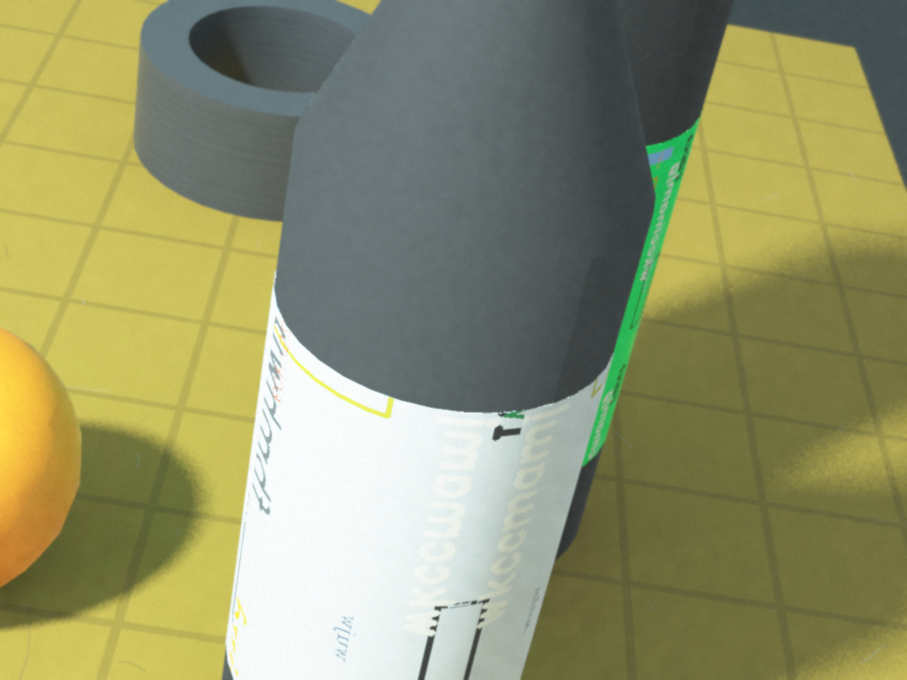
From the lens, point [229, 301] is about 60.5 cm away.
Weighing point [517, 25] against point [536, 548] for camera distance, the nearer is point [517, 25].
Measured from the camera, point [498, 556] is 36.0 cm away.
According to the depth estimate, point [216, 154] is 63.9 cm from the camera.
